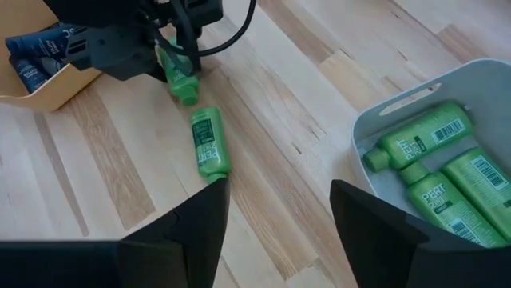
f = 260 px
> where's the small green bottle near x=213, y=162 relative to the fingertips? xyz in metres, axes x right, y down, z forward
-0.059, 0.000, 0.182
